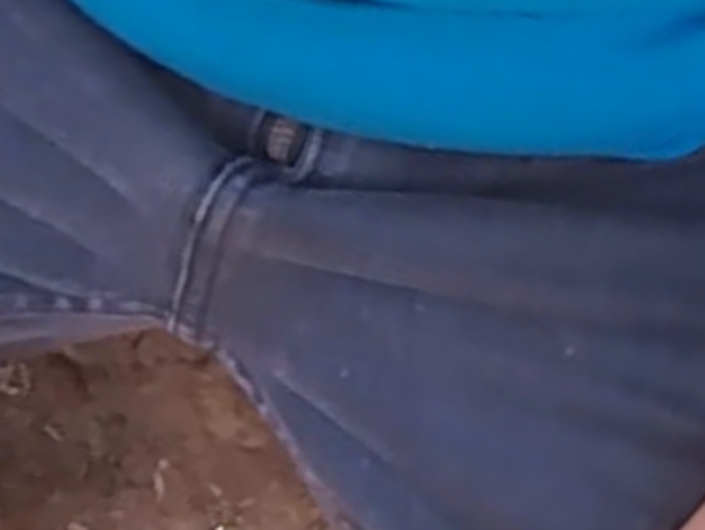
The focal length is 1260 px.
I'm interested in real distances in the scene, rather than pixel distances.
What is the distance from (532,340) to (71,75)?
0.130 m

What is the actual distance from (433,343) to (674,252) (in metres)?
0.062

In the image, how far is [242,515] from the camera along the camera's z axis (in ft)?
1.749

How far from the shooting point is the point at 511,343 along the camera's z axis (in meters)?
0.317

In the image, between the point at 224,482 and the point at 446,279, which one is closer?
the point at 446,279

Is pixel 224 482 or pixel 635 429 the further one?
pixel 224 482

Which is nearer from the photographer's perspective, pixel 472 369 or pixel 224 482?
pixel 472 369

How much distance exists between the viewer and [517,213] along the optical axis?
310mm

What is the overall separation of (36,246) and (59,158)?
3.2 centimetres

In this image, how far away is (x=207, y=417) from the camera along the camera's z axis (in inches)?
20.83

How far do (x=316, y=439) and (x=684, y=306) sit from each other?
10.6cm

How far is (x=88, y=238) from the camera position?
0.337m

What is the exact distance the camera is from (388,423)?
331 mm

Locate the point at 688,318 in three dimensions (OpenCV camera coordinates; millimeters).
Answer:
(80, 13, 307)

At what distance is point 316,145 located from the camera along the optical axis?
31.0cm

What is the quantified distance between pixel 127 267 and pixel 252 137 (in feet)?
0.180

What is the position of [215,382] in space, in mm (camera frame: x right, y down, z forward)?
(-58, 49, 526)

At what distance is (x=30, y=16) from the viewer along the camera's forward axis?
308 mm

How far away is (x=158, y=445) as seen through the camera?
0.555 m

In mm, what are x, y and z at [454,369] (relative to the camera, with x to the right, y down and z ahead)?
(26, 27, 322)

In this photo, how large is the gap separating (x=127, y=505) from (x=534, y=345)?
0.294m
